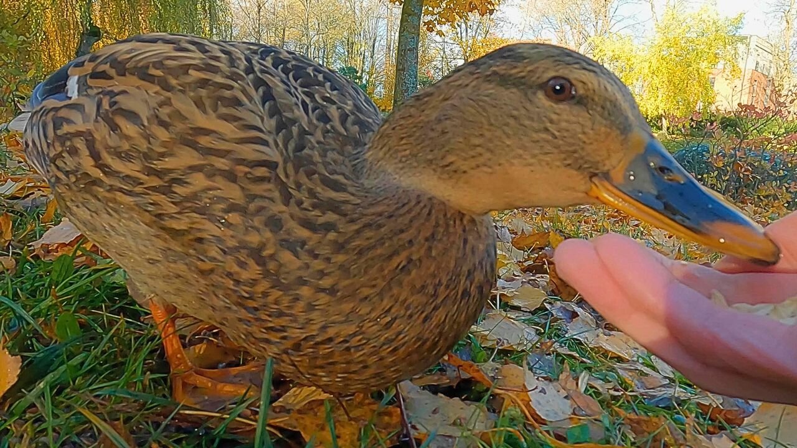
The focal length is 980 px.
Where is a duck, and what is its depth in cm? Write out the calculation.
Location: (340, 190)
Edges: (33, 167), (776, 246)
Apparent size = sqrt((776 - 33)^2 + (246 - 167)^2) = 747 px
Real size: about 31.0 cm
Distance from the camera = focal length * real size / apparent size = 980 * 31.0 / 747 = 40.7 cm
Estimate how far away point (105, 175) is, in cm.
44.1
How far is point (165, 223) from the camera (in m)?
0.423
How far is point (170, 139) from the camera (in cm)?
42.8
